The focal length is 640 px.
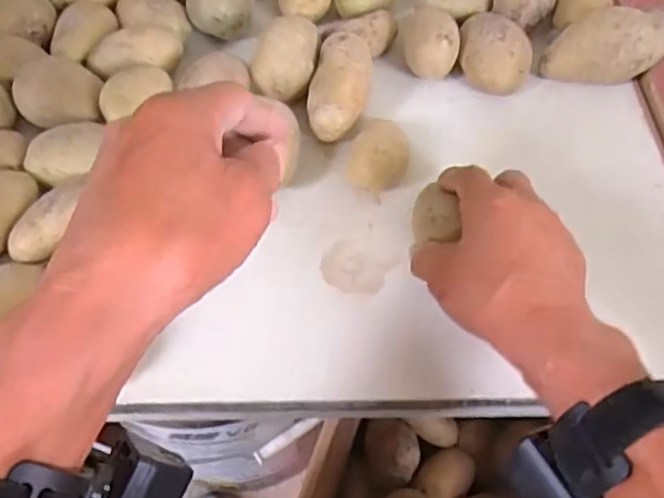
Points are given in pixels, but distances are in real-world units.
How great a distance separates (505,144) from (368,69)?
0.133 m

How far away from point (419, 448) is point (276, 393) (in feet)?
0.958

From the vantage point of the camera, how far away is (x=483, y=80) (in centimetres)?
53.9

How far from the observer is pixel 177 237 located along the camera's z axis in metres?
0.227

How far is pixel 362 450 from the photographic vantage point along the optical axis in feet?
2.202

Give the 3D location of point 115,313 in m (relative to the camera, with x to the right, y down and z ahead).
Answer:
(-0.072, 0.021, 0.212)

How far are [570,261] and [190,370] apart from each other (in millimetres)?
243

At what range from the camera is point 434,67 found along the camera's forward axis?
533mm

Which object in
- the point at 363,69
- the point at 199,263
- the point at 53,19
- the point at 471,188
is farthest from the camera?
the point at 53,19

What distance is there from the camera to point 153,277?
0.221m

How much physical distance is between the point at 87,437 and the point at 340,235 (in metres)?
0.283

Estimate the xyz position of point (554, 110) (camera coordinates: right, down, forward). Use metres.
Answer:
(0.189, -0.117, 0.545)

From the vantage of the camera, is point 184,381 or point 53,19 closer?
point 184,381

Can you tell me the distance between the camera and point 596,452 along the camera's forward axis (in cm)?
27.4

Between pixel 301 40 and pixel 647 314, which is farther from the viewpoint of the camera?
pixel 301 40

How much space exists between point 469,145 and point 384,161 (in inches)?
4.14

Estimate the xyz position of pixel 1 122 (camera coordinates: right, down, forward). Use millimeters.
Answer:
(-268, -102, 519)

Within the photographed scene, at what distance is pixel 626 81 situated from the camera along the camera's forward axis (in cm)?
54.6

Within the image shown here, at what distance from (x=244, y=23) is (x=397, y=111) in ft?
0.548

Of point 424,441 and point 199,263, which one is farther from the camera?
point 424,441

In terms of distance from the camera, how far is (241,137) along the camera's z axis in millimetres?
327

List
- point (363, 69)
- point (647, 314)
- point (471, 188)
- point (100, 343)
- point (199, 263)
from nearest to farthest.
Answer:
point (100, 343) → point (199, 263) → point (471, 188) → point (647, 314) → point (363, 69)

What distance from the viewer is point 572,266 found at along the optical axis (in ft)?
1.164
